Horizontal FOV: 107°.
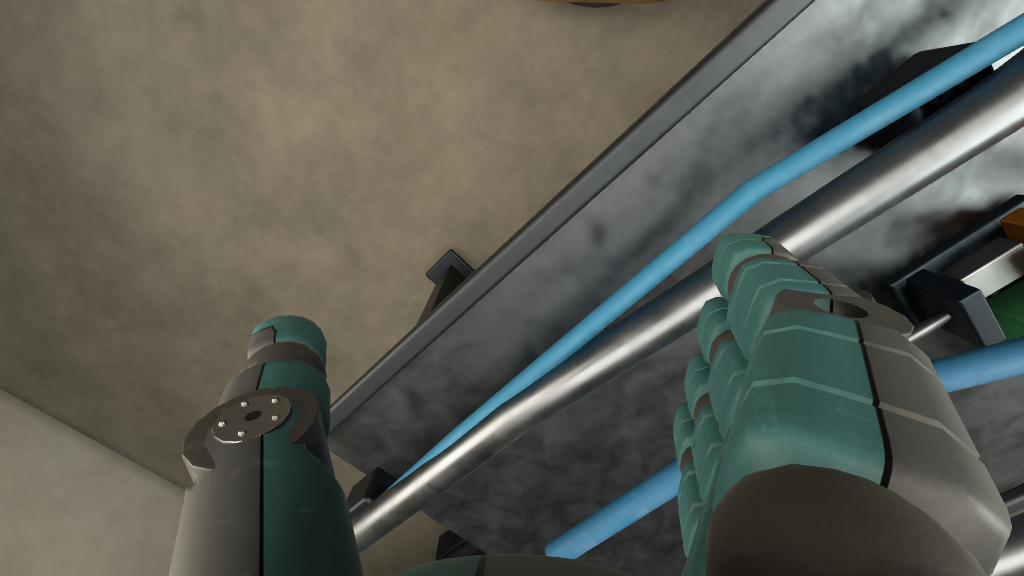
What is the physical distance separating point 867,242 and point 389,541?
2.289m

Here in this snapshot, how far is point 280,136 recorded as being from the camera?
1.204 metres

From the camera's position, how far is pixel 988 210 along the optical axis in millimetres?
506

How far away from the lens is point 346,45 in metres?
1.105

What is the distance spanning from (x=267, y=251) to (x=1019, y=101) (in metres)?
1.661

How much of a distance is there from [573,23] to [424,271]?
893 mm

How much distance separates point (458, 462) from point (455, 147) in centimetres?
97.0

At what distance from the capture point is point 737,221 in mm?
514

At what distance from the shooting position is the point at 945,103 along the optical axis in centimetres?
39.3

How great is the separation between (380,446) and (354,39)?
109.9cm

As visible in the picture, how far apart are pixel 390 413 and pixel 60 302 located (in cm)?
169.6

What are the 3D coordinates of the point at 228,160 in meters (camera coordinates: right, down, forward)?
(-0.911, -0.410, 1.234)

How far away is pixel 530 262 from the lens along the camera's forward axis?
0.539m

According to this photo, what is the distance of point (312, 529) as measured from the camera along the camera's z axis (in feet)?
0.261

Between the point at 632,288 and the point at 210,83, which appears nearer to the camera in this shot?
the point at 632,288

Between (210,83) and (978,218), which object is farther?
(210,83)

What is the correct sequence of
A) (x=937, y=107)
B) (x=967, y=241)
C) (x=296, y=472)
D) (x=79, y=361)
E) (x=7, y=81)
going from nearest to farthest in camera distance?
(x=296, y=472), (x=937, y=107), (x=967, y=241), (x=7, y=81), (x=79, y=361)

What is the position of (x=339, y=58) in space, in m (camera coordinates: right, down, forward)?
(-0.502, -0.668, 1.118)

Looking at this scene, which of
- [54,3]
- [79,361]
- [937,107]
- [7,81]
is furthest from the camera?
[79,361]

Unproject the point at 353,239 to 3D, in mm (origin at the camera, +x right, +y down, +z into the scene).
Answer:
(-551, -169, 1336)

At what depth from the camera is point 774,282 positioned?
103 millimetres

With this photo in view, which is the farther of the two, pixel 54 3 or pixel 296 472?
pixel 54 3

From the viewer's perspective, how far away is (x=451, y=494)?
0.726 meters
